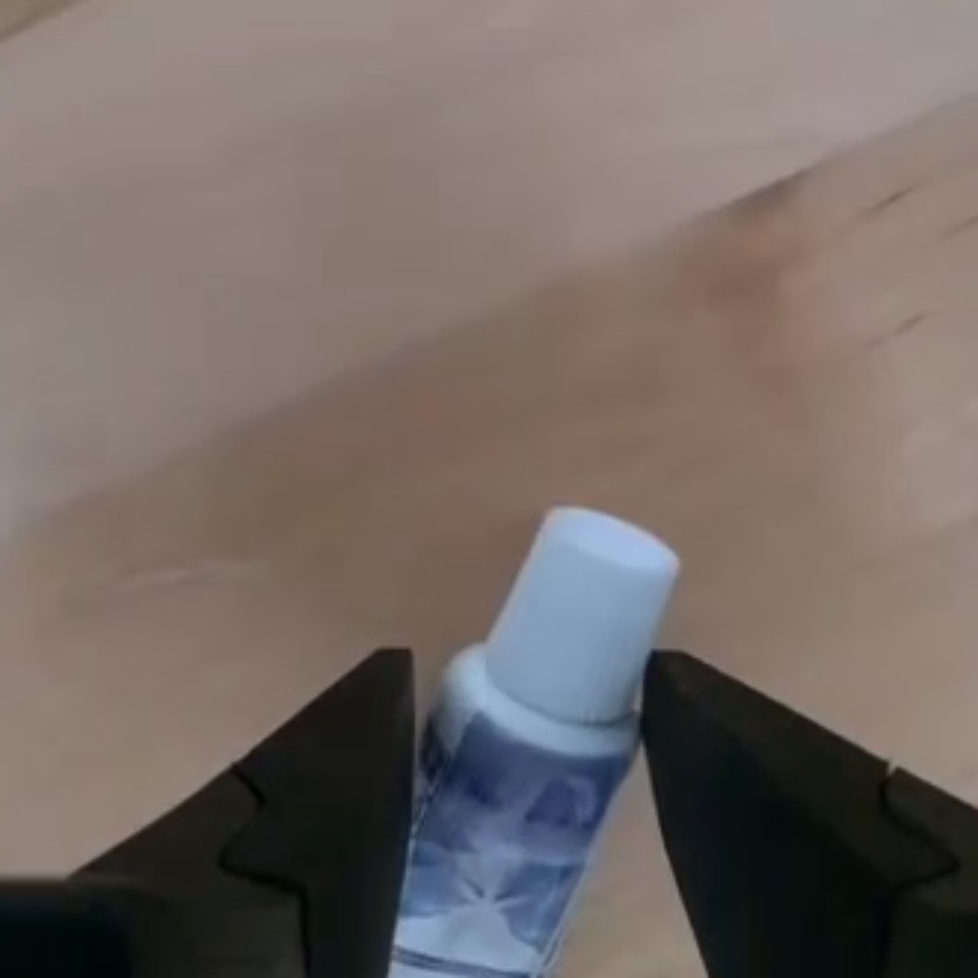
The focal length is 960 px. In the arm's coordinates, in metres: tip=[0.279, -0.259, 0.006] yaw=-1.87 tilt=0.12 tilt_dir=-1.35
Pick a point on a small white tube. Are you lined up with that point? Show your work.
Small white tube: at (514, 777)
Where the gripper would land: (535, 700)
Offset right in the image ≈ -0.004 m
Offset up in the image ≈ -0.005 m
Image right, in the arm's axes = (cos(yaw), sin(yaw)) = (cos(-1.87), sin(-1.87)) = (-0.295, -0.956)
Image up, in the arm's axes = (-sin(yaw), cos(yaw)) = (0.956, -0.295)
Move = offset right × image right + offset up × image up = -0.004 × (-0.295, -0.956) + (-0.005) × (0.956, -0.295) = (-0.004, 0.005) m
Goal = tip + move = (0.279, -0.259) + (-0.004, 0.005) = (0.275, -0.254) m
Distance to move = √((-0.004)² + 0.005²) = 0.006 m
Lined up (within 0.02 m)? 0.006 < 0.02, so yes
